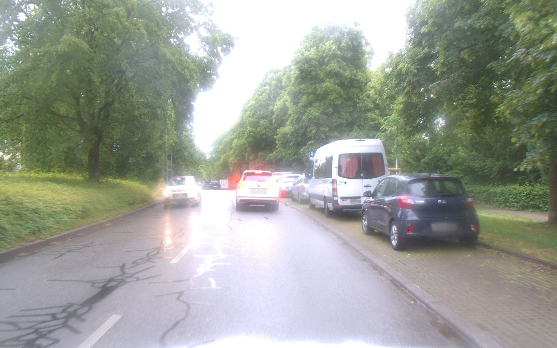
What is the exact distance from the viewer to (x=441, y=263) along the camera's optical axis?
8.02 metres

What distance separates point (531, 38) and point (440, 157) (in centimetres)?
3668

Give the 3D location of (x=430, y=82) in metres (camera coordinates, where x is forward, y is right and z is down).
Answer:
(12.53, 3.95, -2.25)

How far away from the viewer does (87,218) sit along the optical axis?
1511 centimetres

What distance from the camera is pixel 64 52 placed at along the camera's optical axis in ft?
53.3

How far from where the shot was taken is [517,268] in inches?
291

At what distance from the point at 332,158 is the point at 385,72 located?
10.0ft

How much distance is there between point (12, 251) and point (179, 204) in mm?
13859

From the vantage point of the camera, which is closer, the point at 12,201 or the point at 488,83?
the point at 12,201

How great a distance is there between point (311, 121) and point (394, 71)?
24634 mm

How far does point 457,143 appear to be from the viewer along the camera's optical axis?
1577 inches

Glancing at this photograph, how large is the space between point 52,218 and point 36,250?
2365mm

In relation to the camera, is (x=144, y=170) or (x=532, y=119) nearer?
(x=532, y=119)

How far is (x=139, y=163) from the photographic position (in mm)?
37494

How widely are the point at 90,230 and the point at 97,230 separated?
301mm

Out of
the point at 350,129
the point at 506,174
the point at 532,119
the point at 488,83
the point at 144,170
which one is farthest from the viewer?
the point at 350,129

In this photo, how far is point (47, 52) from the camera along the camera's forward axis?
17.2 m

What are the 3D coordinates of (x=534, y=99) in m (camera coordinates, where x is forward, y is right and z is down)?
(6.89, 3.69, -1.01)

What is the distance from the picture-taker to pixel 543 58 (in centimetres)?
621

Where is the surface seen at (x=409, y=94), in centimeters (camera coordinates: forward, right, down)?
(1451, 391, -227)

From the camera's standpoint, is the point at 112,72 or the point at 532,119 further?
the point at 112,72

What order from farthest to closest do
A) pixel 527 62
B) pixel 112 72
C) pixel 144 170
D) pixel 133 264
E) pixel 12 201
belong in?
1. pixel 144 170
2. pixel 112 72
3. pixel 12 201
4. pixel 133 264
5. pixel 527 62

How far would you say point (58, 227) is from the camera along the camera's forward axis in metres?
12.0
